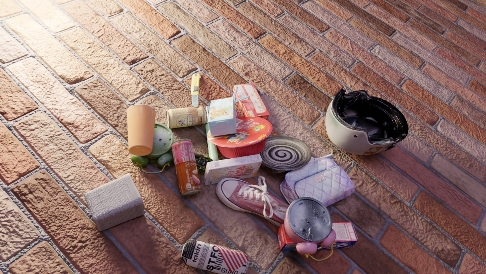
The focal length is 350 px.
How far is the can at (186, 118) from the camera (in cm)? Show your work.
Edge pixels: (166, 119), (206, 114)
Actual size across the line of sight ≈ 12.5 cm
Size in pixels = √((206 − 166)² + (119 − 114)²) = 40 px
Distance from the camera = focal length × actual size ÷ size in pixels = 350 × 12.5 ÷ 40 = 109.4 cm
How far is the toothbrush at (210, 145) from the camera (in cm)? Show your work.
Edge pixels: (206, 106), (214, 160)
Actual size across the line of sight ≈ 17.1 cm
Size in pixels = √((214 − 206)² + (160 − 106)²) = 55 px
Distance from the camera = focal length × actual size ÷ size in pixels = 350 × 17.1 ÷ 55 = 108.8 cm
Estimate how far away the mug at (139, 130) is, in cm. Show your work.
Edge pixels: (141, 104), (141, 155)
Actual size across the line of sight ≈ 13.7 cm
Size in pixels = 155 − 104 = 51 px
Distance from the camera = focal length × actual size ÷ size in pixels = 350 × 13.7 ÷ 51 = 94.0 cm
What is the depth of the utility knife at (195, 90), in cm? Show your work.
Edge pixels: (196, 72), (193, 106)
Actual size across the line of sight ≈ 11.3 cm
Size in pixels = √((196 − 193)² + (106 − 72)²) = 34 px
Distance from the camera = focal length × actual size ÷ size in pixels = 350 × 11.3 ÷ 34 = 116.3 cm
